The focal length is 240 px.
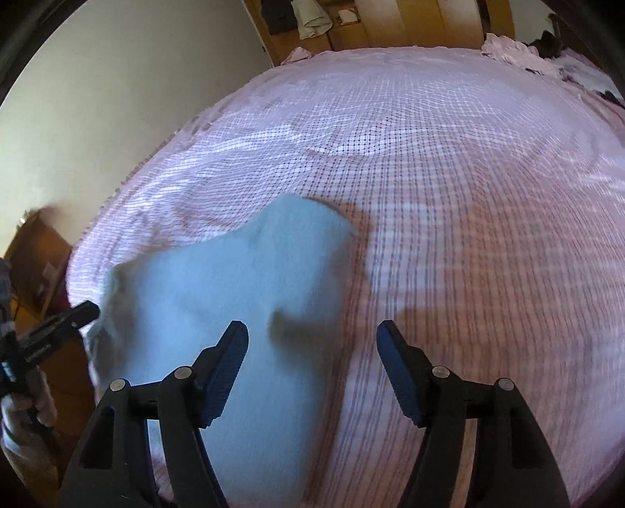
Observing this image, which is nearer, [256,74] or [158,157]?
[158,157]

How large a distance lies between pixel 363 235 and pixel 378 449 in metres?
0.13

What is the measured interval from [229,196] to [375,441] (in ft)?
0.86

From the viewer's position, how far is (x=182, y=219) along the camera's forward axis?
0.820 ft

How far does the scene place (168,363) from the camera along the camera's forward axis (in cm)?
15.7

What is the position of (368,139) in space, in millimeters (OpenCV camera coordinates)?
(62, -128, 242)

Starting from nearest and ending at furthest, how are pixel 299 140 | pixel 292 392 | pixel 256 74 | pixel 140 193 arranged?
pixel 292 392, pixel 299 140, pixel 140 193, pixel 256 74

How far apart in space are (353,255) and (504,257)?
102 millimetres

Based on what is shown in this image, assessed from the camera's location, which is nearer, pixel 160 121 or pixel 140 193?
pixel 140 193

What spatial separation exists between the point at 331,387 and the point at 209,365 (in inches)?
2.81

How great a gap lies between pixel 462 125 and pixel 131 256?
0.45m

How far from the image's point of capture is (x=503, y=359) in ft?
0.29

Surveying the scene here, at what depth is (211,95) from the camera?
180.8 centimetres

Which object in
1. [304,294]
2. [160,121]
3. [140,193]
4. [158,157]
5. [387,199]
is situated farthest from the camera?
[160,121]

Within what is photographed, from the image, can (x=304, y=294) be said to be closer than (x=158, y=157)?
Yes

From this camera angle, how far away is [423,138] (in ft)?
0.70

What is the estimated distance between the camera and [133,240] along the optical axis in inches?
11.11

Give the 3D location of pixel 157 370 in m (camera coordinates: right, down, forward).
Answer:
(-0.131, 0.097, 0.156)

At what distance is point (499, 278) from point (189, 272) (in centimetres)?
23.2

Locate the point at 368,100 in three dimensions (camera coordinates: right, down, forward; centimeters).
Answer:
(8.9, -24.5, 32.1)

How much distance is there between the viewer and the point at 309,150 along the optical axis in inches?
10.55

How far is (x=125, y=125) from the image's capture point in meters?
1.15

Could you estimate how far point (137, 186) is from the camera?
430mm
